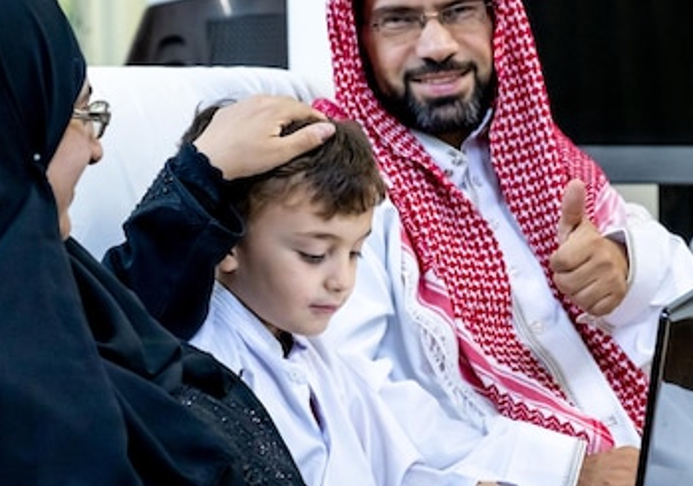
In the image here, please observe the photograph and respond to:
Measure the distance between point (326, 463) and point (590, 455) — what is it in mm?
553

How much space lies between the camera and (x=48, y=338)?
1612 mm

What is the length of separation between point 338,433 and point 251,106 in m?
0.39

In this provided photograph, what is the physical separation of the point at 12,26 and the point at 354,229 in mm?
642

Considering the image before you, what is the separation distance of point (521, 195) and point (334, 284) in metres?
0.80

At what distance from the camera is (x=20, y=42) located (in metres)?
1.70

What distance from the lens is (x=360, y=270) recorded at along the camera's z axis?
274cm

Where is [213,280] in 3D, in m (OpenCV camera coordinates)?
(-0.15, 0.04, 2.22)

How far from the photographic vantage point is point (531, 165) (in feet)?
9.79

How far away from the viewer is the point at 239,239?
224cm

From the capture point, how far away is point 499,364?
2.83 meters

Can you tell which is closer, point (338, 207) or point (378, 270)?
point (338, 207)

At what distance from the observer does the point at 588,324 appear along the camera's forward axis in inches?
115

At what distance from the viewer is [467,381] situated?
2.78 meters

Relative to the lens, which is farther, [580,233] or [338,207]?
[580,233]

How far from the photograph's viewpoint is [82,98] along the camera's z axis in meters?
1.88

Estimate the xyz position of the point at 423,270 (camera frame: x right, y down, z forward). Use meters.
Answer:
(0.11, 0.04, 2.84)

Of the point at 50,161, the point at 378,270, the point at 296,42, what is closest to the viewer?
the point at 50,161

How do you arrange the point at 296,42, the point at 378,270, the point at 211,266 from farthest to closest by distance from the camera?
the point at 296,42, the point at 378,270, the point at 211,266

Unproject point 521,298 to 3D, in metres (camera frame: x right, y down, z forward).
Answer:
(0.26, 0.08, 2.93)

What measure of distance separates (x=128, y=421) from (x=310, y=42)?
2.30m

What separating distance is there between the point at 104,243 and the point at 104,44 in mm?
5058

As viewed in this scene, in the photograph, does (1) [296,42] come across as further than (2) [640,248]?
Yes
